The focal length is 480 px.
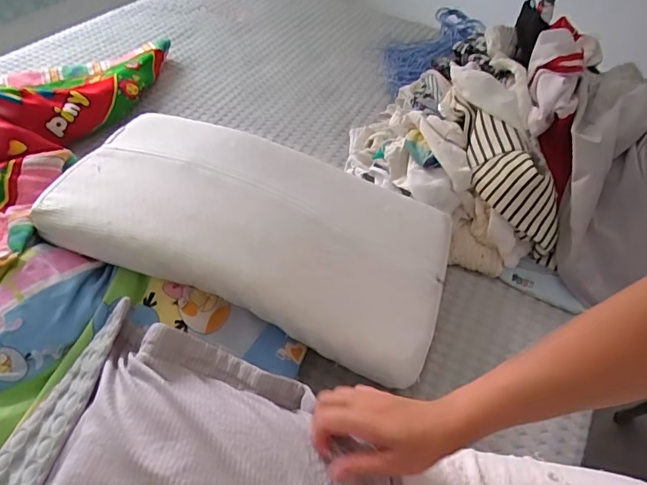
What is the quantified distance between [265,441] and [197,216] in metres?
0.31

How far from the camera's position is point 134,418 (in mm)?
465

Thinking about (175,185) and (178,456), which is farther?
(175,185)

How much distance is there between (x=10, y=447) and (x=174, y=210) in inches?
12.70

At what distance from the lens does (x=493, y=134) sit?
30.70 inches

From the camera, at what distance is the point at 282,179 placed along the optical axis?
72.3 cm

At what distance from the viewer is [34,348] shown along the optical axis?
0.56 meters

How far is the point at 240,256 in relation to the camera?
61.3 cm

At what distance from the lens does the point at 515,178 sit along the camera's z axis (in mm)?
743

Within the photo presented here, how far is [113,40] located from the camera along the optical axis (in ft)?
4.38

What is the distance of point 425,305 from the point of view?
0.68 m

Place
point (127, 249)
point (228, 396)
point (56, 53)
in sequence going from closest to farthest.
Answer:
point (228, 396), point (127, 249), point (56, 53)

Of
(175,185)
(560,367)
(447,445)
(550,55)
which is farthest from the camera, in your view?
(550,55)

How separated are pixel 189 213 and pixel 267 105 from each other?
0.57 m

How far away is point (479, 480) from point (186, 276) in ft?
1.34

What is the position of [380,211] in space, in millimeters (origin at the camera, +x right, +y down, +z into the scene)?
(89, -49, 750)

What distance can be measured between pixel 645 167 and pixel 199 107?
90.0cm

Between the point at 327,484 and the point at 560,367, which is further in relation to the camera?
the point at 327,484

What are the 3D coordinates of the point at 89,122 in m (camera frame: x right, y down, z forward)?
(-0.477, -0.244, 0.979)

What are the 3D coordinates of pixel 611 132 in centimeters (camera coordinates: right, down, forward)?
(43.1, -16.4, 71.8)

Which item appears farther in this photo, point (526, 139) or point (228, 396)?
point (526, 139)

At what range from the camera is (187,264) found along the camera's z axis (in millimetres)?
597

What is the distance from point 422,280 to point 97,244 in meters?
0.45
